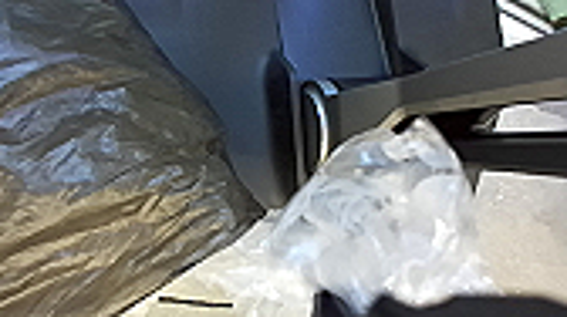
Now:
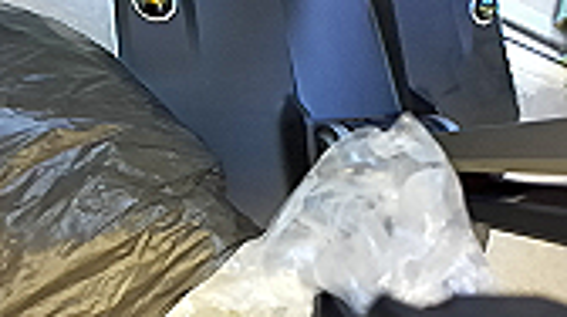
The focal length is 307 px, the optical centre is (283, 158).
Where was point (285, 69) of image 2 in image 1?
[270, 23]
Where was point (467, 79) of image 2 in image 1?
[457, 41]
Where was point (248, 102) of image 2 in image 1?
[231, 57]
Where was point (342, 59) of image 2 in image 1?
[331, 17]
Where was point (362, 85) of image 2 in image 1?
[351, 46]
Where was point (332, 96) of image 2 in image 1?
[319, 55]
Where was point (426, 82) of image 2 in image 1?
[416, 43]
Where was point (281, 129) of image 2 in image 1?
[266, 85]
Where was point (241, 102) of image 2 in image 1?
[224, 56]
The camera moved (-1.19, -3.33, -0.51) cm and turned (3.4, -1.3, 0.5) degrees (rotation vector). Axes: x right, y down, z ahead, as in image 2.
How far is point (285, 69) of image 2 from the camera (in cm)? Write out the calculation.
In image 1: (270, 23)
Lens distortion: small
With the camera's turn undone = (270, 23) rotated by (-3.4, 1.3, -0.5) degrees = (276, 44)
Disparity in y = 44 − 69 = -25 px
Pixels from centre = 44 − 158 = -114 px
Depth = (focal length × move down − pixels from centre × move ahead) / disparity = (307 × (-3.33) − (-114) × (-0.51)) / (-25) = (-1022.31 − 58.14) / (-25) = -1080.45 / (-25) = 43.2 cm
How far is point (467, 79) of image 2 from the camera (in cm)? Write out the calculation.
In image 1: (457, 41)
Lens distortion: small
With the camera's turn undone = (457, 41) rotated by (-3.4, 1.3, -0.5) degrees = (462, 59)
Disparity in y = 59 − 79 = -20 px
Pixels from centre = 59 − 158 = -99 px
Depth = (focal length × move down − pixels from centre × move ahead) / disparity = (307 × (-3.33) − (-99) × (-0.51)) / (-20) = (-1022.31 − 50.49) / (-20) = -1072.8 / (-20) = 53.6 cm
